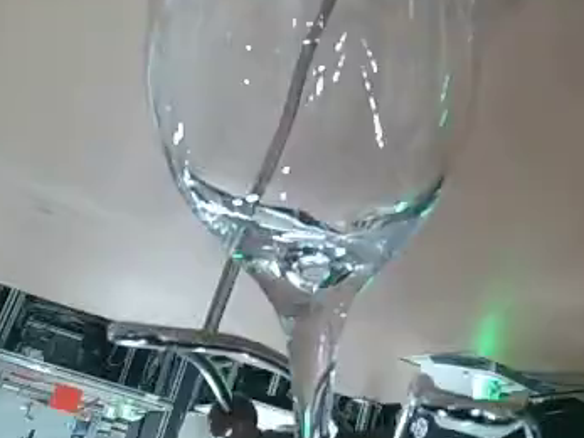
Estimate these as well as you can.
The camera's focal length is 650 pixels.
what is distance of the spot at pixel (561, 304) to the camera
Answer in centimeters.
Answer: ~71.9 centimeters.
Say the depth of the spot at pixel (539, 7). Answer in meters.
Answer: ~0.343 meters.
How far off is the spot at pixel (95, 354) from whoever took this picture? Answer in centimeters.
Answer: ~480.3 centimeters.
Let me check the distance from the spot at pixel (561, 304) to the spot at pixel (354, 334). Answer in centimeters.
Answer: ~45.4 centimeters.
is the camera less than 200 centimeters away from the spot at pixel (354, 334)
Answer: Yep.
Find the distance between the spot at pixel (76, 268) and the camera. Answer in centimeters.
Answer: ~120.4 centimeters.
